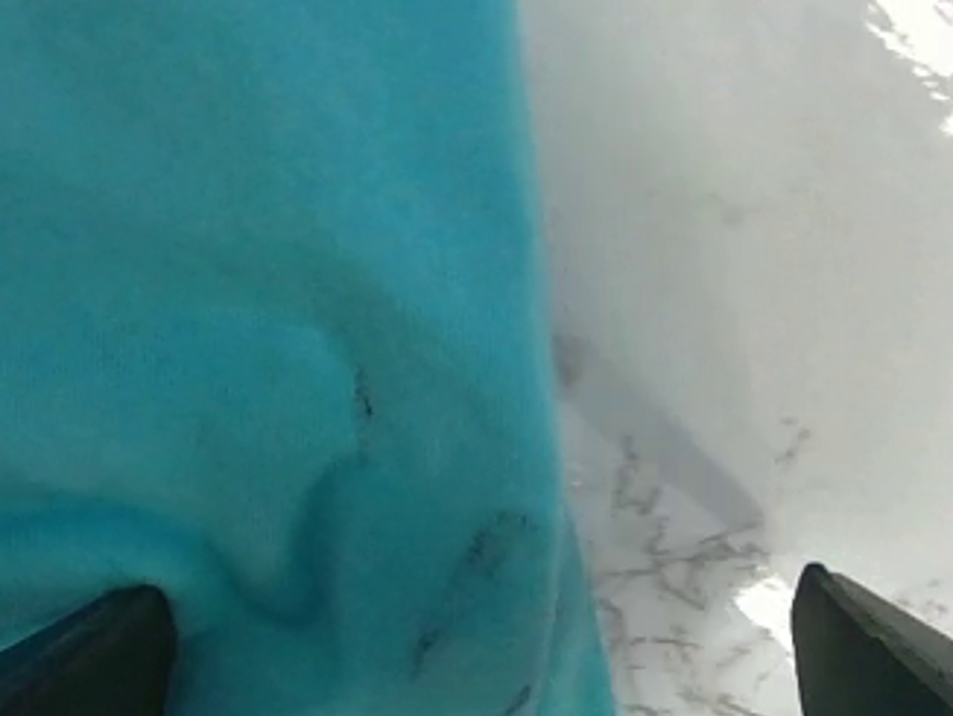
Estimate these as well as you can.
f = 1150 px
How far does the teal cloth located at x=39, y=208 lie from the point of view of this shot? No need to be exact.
Roughly 12cm from the viewpoint.

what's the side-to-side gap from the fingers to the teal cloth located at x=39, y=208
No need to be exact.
Around 5cm to the left.

